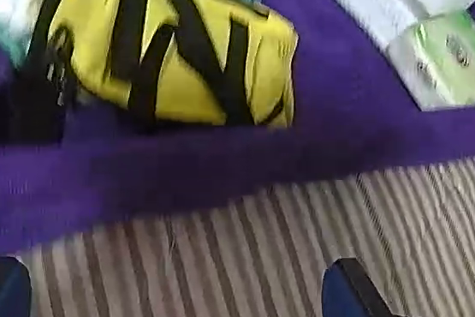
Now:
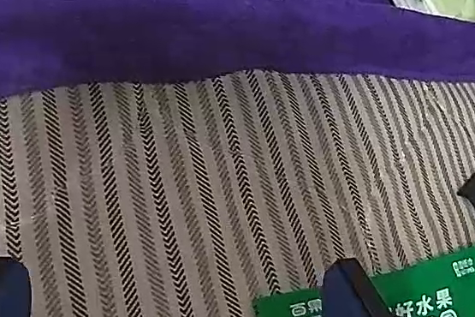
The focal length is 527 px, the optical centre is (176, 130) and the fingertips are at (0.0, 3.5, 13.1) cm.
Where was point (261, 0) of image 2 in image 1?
[275, 136]
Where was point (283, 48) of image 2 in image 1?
[299, 167]
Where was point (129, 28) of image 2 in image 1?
[155, 180]
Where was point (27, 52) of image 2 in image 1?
[66, 209]
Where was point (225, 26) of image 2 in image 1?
[244, 158]
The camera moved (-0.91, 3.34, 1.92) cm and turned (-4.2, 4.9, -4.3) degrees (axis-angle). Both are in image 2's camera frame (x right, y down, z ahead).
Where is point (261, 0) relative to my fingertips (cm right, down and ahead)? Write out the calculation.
Match in image 1: (275, 136)
Lens distortion: small
With the camera's turn undone = (275, 136) rotated by (4.2, -4.9, 4.3) degrees = (230, 103)
Disparity in y = 103 − 0 = 103 px
Pixels from centre = 103 − 130 = -27 px
Depth = (focal length × move down − pixels from centre × move ahead) ÷ disparity = (527 × 3.34 − (-27) × 1.92) ÷ 103 = (1760.18 − (-51.84)) ÷ 103 = 1812.02 ÷ 103 = 17.6 cm
Right of the camera ≈ 2.9 cm
Down from the camera ≈ -4.5 cm
Offset = (right, down, depth) − fingertips = (2.9, -4.5, 17.6) − (0.0, 3.5, 13.1) = (2.9, -8.0, 4.5) cm
Would the fingertips close on that exact spot? no
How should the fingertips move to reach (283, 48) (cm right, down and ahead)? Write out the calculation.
Match in image 1: (299, 167)
Lens distortion: small
With the camera's turn undone = (299, 167) rotated by (4.2, -4.9, 4.3) degrees = (250, 135)
Disparity in y = 135 − 48 = 87 px
Pixels from centre = 135 − 130 = 5 px
Depth = (focal length × move down − pixels from centre × move ahead) ÷ disparity = (527 × 3.34 − 5 × 1.92) ÷ 87 = (1760.18 − 9.6) ÷ 87 = 1750.58 ÷ 87 = 20.1 cm
Right of the camera = (x − centre x) × depth ÷ focal length = (283 − 176) × 20.1 ÷ 527 = 4.1 cm
Down from the camera = (y − centre y) × depth ÷ focal length = (48 − 130) × 20.1 ÷ 527 = -3.1 cm
Offset = (right, down, depth) − fingertips = (4.1, -3.1, 20.1) − (0.0, 3.5, 13.1) = (4.1, -6.6, 7.0) cm
Would the fingertips close on that exact spot? no
